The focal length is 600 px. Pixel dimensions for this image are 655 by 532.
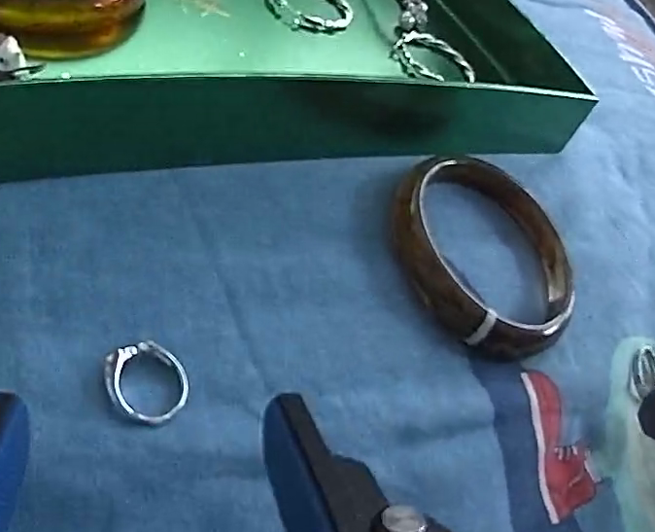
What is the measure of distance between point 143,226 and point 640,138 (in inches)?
12.16

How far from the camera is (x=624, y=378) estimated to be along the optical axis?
20.4 centimetres

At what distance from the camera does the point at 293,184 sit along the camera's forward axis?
187 millimetres

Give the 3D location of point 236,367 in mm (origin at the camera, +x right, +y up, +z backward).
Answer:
(-22, -25, -147)

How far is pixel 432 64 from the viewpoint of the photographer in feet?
0.87

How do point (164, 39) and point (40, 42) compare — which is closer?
point (40, 42)

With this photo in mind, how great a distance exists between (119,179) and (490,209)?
0.439ft

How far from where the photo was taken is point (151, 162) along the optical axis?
16.7cm

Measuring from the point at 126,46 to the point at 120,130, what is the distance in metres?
0.07

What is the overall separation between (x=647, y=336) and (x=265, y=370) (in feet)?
0.55

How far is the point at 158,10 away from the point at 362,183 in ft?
0.35

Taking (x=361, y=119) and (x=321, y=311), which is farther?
(x=361, y=119)

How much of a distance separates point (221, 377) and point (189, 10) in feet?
0.51

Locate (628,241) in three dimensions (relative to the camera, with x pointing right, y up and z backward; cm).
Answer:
(14.2, 1.0, -25.2)

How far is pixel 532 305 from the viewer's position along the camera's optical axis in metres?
0.20

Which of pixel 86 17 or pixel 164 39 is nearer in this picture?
pixel 86 17

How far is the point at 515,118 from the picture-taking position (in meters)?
0.23

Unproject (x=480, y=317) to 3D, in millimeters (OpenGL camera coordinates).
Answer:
(46, -15, -172)

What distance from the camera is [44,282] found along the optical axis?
13.9 cm

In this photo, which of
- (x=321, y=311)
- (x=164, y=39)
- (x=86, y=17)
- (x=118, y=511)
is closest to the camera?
(x=118, y=511)

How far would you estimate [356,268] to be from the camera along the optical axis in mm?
177

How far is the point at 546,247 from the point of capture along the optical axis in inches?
8.43

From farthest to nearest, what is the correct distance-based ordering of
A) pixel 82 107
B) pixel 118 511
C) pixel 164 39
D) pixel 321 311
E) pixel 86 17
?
pixel 164 39 → pixel 86 17 → pixel 321 311 → pixel 82 107 → pixel 118 511
